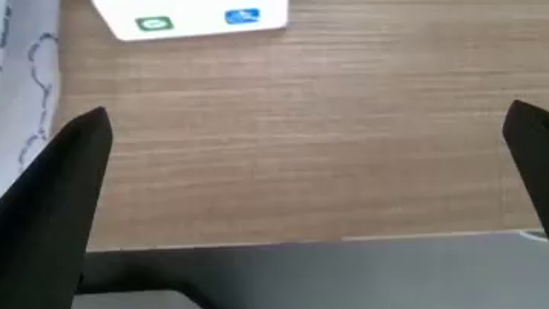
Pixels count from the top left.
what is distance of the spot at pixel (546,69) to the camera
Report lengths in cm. 28.8
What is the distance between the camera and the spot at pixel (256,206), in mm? 279
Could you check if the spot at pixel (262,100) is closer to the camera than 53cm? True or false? True.
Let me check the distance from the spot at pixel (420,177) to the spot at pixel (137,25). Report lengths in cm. 17.3
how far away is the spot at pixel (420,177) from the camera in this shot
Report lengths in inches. 11.1
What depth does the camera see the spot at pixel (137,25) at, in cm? 25.9
